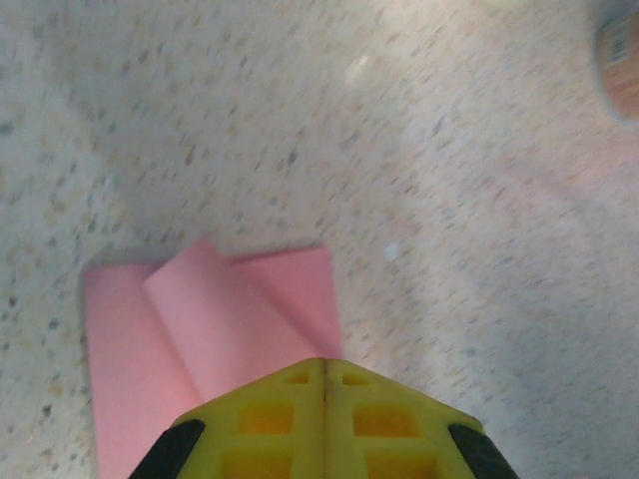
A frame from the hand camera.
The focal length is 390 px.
Is the surface at <80, 435> more in the foreground than the surface at <457, 24>?
Yes

How much farther away does the surface at <607, 228> sit than the surface at <486, 268>? (Unit: cm)
5.8 centimetres

what depth is the surface at <392, 39> at
(Unit: cm)
18.9 centimetres

The surface at <456, 271> — depth? (Unit: cm)
20.1 centimetres

Guess how far the surface at <348, 33> is from the lens. (Unit: cm)
17.7 centimetres

Between the surface at <80, 435> and the surface at <486, 268>, what's the distance? (Unit: cm)
19.5 centimetres

